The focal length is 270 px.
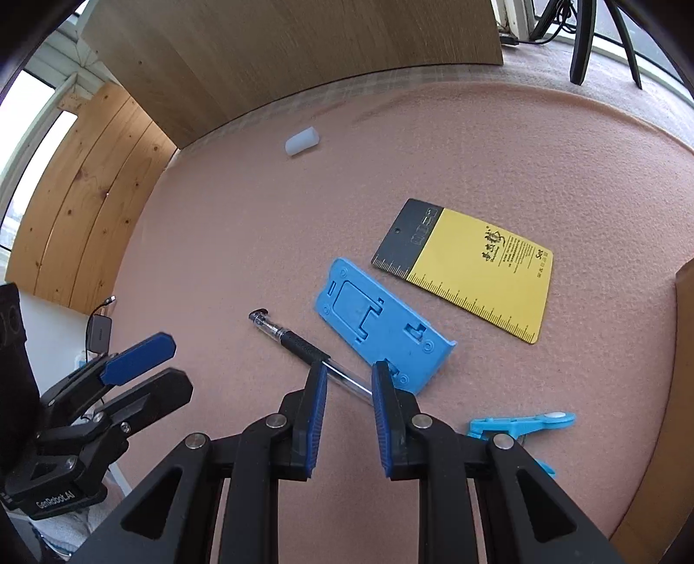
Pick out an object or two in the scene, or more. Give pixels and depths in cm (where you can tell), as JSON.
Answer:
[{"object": "black-and-clear pen", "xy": [299, 342]}, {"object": "blue phone stand", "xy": [377, 321], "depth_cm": 13.6}, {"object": "light blue clip", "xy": [520, 423], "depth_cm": 9.3}, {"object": "yellow ruler card", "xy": [477, 269], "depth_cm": 13.0}]

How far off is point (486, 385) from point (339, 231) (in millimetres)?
128

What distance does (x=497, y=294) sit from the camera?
12.2 centimetres

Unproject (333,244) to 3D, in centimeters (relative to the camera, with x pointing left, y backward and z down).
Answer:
(1.0, -17.2, -3.8)

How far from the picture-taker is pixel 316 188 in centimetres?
19.3

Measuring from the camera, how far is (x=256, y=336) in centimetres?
17.8

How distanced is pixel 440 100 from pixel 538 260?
0.160 metres

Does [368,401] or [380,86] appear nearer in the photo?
[368,401]

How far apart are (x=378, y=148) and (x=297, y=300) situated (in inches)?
5.07

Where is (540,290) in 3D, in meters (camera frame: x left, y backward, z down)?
(-0.100, -0.113, -0.006)

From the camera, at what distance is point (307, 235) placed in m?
0.183

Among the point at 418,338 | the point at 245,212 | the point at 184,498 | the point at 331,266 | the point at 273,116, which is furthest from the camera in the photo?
the point at 273,116

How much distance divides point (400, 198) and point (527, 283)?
9.4cm

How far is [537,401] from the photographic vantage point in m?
0.101

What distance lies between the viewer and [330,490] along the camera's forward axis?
129 millimetres

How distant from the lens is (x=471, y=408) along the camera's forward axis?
114 mm

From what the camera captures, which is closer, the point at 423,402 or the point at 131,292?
the point at 423,402

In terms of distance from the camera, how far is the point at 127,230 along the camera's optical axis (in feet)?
1.191
